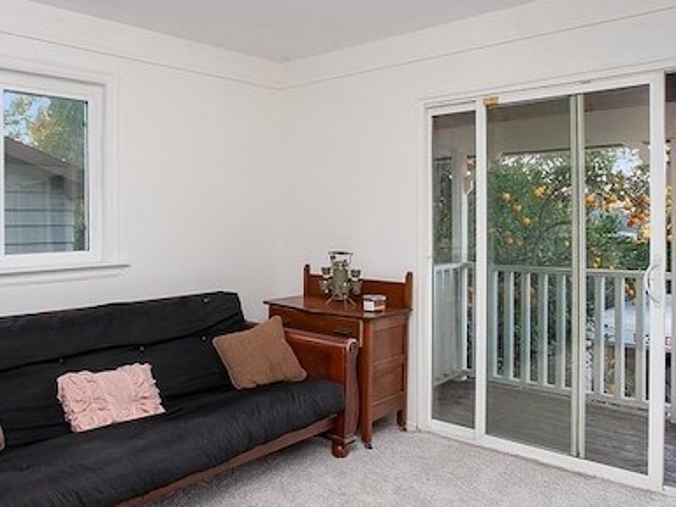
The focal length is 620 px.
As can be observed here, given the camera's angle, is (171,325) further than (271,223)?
No

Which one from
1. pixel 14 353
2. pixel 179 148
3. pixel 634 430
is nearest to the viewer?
pixel 14 353

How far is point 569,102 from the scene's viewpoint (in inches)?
136

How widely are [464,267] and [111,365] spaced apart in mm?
2126

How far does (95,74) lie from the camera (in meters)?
3.39

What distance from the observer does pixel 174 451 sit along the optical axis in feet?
8.09

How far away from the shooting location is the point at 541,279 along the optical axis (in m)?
3.54

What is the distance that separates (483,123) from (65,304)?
2.58 metres

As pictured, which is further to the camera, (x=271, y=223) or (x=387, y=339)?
(x=271, y=223)

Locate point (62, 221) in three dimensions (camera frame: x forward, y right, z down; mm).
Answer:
(3365, -1552, -179)

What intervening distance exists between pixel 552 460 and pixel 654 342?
816mm

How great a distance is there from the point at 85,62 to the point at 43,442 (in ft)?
6.76

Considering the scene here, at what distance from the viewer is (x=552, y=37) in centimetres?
344

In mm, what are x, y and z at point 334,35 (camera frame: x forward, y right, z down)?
(3925, -34, -1334)

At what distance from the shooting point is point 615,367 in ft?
11.3

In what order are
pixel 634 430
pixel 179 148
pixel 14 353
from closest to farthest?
pixel 14 353
pixel 634 430
pixel 179 148

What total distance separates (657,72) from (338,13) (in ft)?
5.29

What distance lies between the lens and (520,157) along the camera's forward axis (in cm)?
363

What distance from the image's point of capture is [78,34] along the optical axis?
10.9 feet

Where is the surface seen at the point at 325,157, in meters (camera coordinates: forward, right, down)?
(4.33, -0.10, -0.66)

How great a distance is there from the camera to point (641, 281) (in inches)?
130

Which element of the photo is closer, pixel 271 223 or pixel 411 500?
pixel 411 500

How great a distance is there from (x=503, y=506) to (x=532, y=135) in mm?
1956
